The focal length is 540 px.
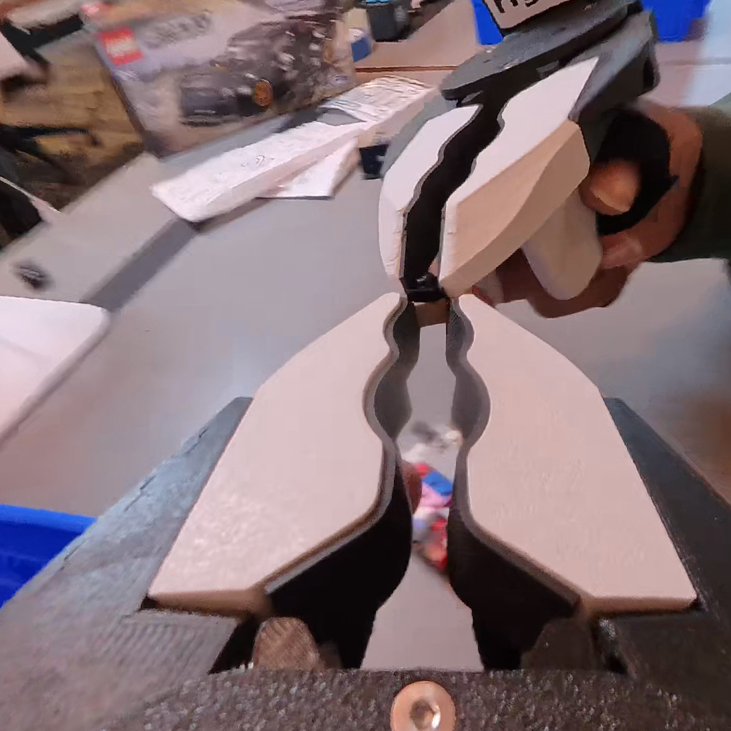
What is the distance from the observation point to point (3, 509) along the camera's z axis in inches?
7.77

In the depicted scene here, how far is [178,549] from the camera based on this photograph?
7.2 centimetres

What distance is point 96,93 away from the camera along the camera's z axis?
3.442 meters

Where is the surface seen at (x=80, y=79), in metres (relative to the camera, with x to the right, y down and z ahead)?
(-1.807, -1.867, 3.705)

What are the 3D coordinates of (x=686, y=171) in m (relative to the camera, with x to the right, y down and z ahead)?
(0.135, -0.082, 0.207)

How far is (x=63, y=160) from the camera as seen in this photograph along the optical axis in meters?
2.700

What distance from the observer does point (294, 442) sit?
87 millimetres

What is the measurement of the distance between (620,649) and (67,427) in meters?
0.384

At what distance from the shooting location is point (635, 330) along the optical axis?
1.018 feet

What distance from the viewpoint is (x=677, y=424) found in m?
0.261

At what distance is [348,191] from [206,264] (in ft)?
0.479

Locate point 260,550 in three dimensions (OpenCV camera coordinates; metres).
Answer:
(-0.012, 0.023, 0.071)

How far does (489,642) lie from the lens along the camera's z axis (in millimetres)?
218

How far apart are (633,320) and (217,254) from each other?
342mm

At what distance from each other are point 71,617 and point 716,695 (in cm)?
7.0

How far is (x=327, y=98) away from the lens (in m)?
0.685
